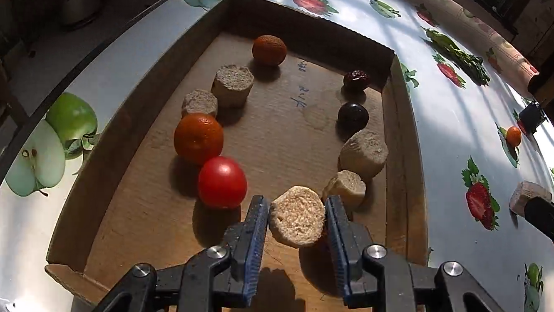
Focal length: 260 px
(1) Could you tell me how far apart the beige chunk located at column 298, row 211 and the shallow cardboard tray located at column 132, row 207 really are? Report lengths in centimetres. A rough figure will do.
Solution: 10 centimetres
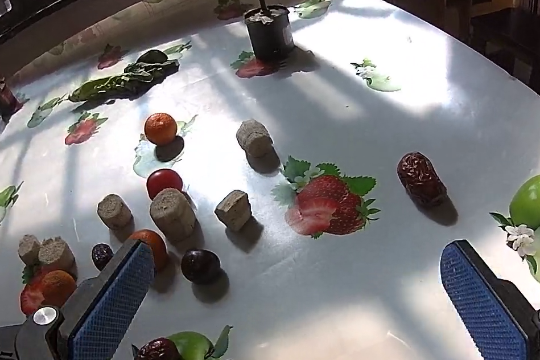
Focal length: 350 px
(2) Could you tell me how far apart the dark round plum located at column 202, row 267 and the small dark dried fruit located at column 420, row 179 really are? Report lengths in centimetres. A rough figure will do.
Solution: 16 centimetres
